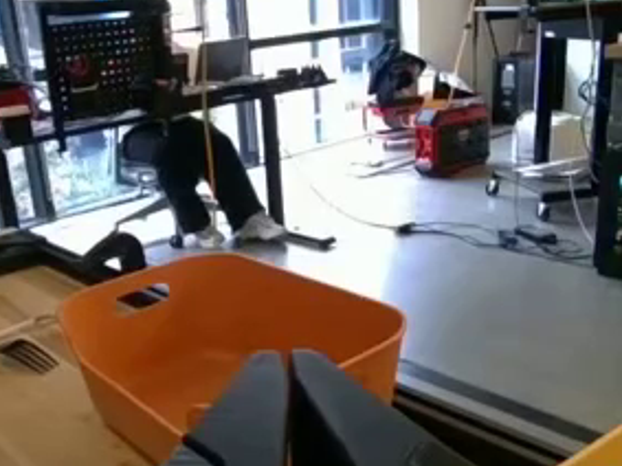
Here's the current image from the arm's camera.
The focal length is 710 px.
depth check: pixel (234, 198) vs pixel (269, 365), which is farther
pixel (234, 198)
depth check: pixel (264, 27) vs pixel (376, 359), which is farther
pixel (264, 27)
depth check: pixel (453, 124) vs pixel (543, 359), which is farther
pixel (453, 124)
